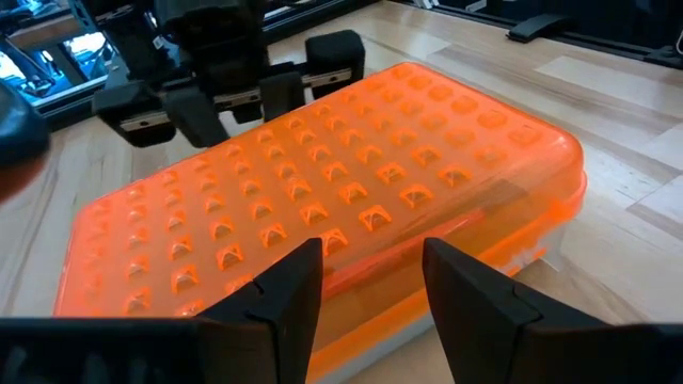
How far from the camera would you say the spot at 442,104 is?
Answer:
It's roughly 17.0 centimetres from the lens.
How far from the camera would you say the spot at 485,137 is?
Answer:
It's roughly 14.8 centimetres from the lens.
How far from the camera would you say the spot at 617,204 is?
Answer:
It's roughly 20.4 centimetres from the lens.
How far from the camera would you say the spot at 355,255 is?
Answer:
It's roughly 12.2 centimetres from the lens.
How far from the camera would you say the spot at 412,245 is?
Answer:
It's roughly 12.3 centimetres from the lens.
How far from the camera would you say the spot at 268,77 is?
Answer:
It's roughly 22.7 centimetres from the lens.
